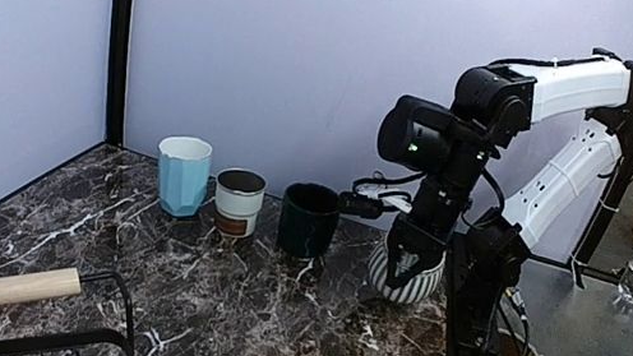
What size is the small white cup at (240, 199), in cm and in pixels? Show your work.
Real span ≈ 10.6 cm
Endpoints: (240, 169), (240, 236)
Span in the image = 236 − 169 = 67 px
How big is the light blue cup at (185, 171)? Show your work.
Real span ≈ 12.6 cm
Endpoints: (185, 137), (185, 216)
Span in the image = 216 − 137 = 79 px
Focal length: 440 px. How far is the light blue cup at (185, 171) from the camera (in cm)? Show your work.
Distance = focal length × real span ÷ span in the image = 440 × 12.6 ÷ 79 = 70.2 cm
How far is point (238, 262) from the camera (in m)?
0.617
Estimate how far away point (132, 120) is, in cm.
93.8
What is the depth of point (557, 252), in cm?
72.8
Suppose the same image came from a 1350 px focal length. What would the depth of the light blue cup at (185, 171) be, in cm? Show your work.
Distance = focal length × real span ÷ span in the image = 1350 × 12.6 ÷ 79 = 215.3 cm
